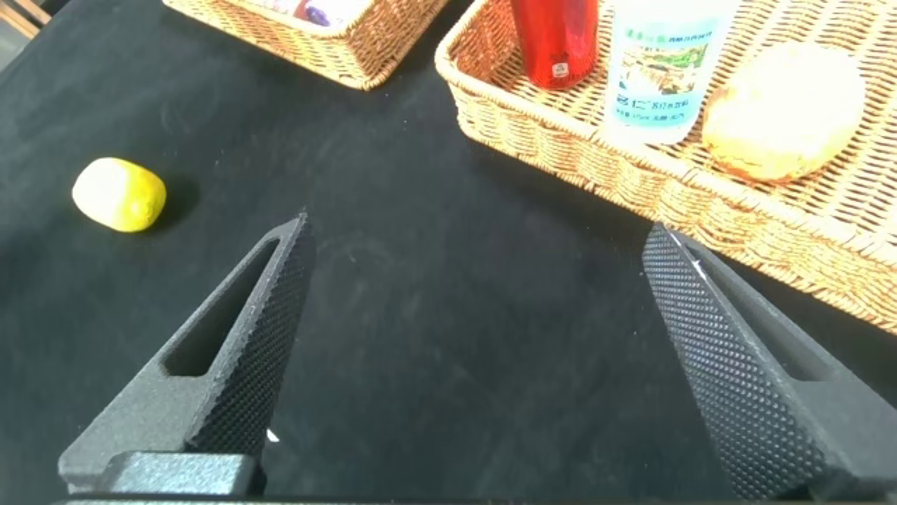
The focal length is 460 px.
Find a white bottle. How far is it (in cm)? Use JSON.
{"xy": [670, 32], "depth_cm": 22.6}
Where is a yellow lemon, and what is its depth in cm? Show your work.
Location: (119, 190)
Opposite edges: (105, 225), (132, 163)
Size in pixels = sqrt((132 - 105)**2 + (225 - 163)**2) = 68 px
True size ~ 6.0 cm
Distance from the camera = focal length * true size / size in pixels = 460 * 6.0 / 68 = 40.6 cm
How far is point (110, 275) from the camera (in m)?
0.42
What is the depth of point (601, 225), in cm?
31.0
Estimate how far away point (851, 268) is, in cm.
22.4
